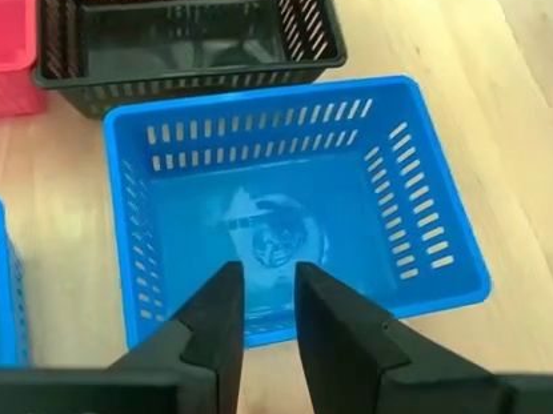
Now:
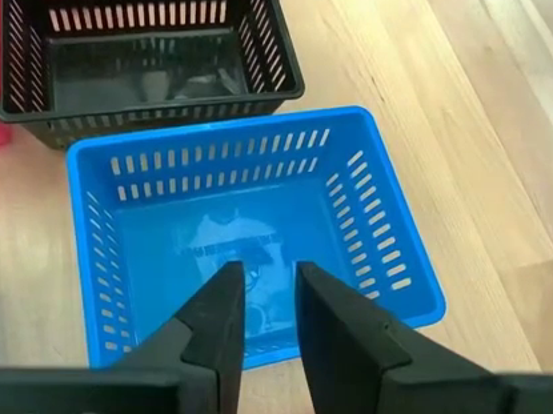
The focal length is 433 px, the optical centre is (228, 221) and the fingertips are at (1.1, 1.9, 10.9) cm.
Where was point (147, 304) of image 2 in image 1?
[179, 274]
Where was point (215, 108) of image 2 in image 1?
[253, 76]
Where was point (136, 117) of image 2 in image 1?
[172, 85]
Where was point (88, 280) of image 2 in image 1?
[124, 249]
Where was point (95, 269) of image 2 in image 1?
[131, 238]
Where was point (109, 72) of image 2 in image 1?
[144, 39]
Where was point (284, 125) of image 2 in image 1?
[324, 95]
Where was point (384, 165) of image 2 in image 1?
[429, 138]
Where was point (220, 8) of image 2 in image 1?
out of view
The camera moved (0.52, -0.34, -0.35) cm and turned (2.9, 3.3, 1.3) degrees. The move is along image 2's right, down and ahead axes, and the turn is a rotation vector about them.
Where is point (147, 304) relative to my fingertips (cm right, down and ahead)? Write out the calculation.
In image 1: (179, 274)
Lens distortion: small
Corrected for the turn = (179, 274) rotated by (-2.9, -3.3, -1.3) degrees = (155, 298)
Parallax in x = 155 − 147 = 8 px, too small to triangulate
Depth ≈ 22.7 cm
Right of the camera = (x − centre x) × depth / focal length = (147 − 228) × 22.7 / 433 = -4.2 cm
Down from the camera = (y − centre y) × depth / focal length = (304 − 221) × 22.7 / 433 = 4.4 cm
From the fingertips = (right, down, depth) − fingertips = (-4.2, 4.4, 22.7) − (1.1, 1.9, 10.9) = (-5.3, 2.5, 11.8) cm
If I closed now, would that point be between the fingertips? no
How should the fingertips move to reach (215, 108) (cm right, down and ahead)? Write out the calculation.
In image 1: (253, 76)
Lens distortion: small
Corrected for the turn = (253, 76) rotated by (-2.9, -3.3, -1.3) degrees = (225, 100)
Parallax in x = 225 − 215 = 10 px
Pixels from centre = 225 − 228 = -3 px
Depth = (focal length × move right − pixels from centre × move ahead) / parallax = (433 × 0.52 − (-3) × (-0.35)) / 10 = (225.16 − 1.05) / 10 = 224.11 / 10 = 22.4 cm
Right of the camera = (x − centre x) × depth / focal length = (215 − 228) × 22.4 / 433 = -0.7 cm
Down from the camera = (y − centre y) × depth / focal length = (108 − 221) × 22.4 / 433 = -5.8 cm
From the fingertips = (right, down, depth) − fingertips = (-0.7, -5.8, 22.4) − (1.1, 1.9, 10.9) = (-1.8, -7.7, 11.5) cm
If I closed now, would that point be between the fingertips? no
